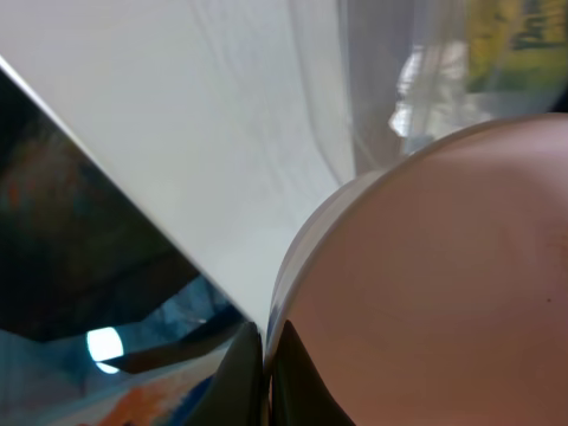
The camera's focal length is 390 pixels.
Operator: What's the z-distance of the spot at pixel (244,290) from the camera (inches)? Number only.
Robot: 37.3
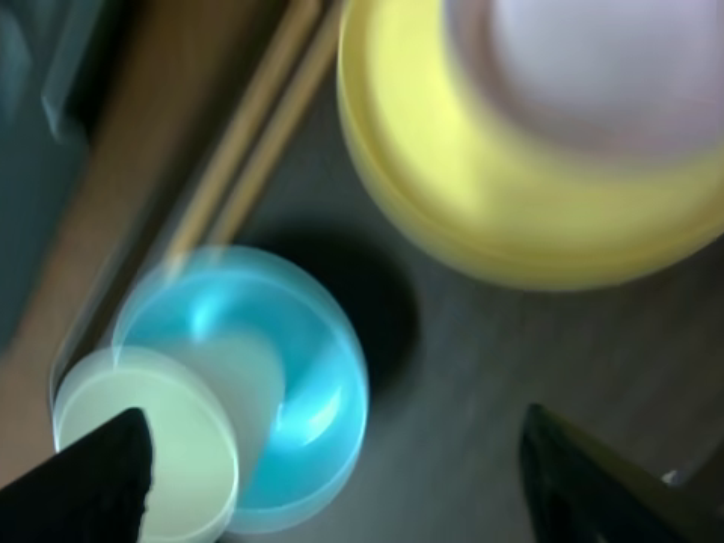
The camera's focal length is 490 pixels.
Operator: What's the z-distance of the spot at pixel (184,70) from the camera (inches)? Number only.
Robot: 9.6
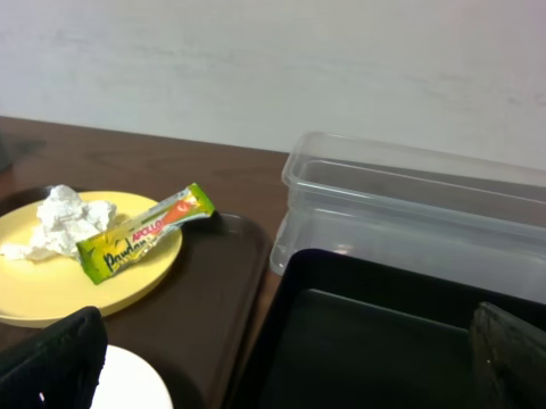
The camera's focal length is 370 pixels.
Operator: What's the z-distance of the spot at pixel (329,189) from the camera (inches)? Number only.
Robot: 12.3
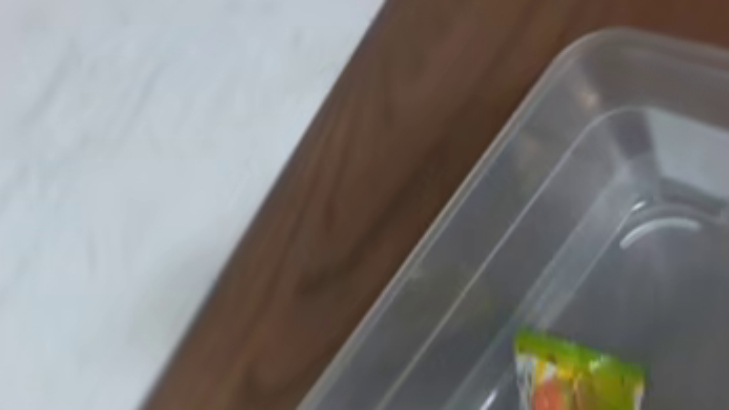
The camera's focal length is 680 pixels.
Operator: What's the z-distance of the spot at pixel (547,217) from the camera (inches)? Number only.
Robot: 10.7
